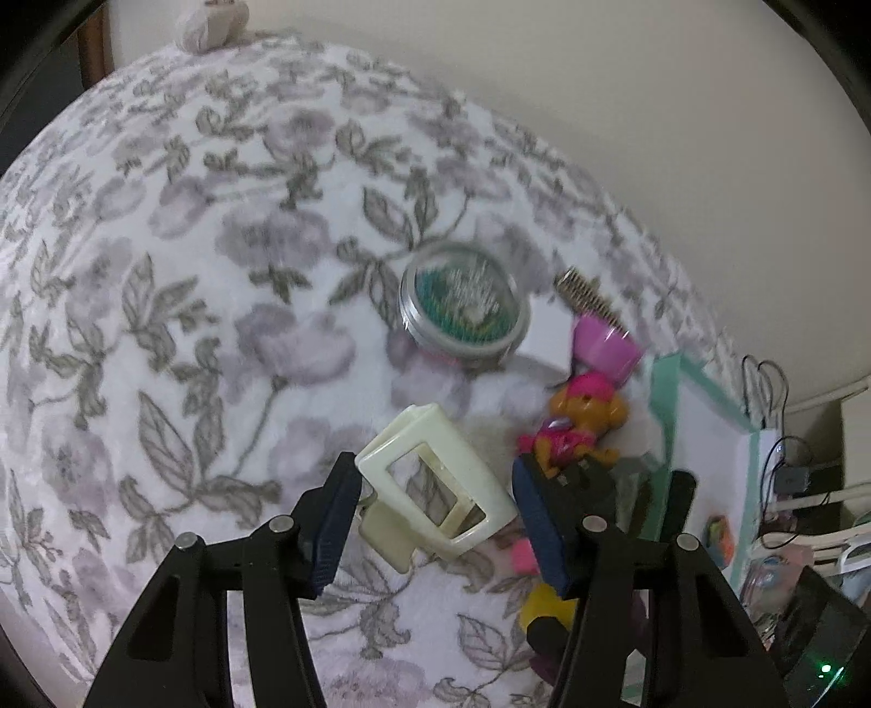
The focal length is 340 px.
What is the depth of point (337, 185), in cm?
20.0
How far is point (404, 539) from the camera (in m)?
0.10
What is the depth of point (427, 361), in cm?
18.7
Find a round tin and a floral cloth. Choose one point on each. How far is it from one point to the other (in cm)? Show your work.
Round tin: pixel (464, 308), depth ≈ 16.8 cm
Floral cloth: pixel (210, 232), depth ≈ 16.4 cm
Offset across the image ≈ 16.7 cm
Depth offset = 16.8 - 16.4 = 0.4 cm
Distance = √(offset across the image² + depth offset²) = √(16.7² + 0.4²) = 16.7 cm
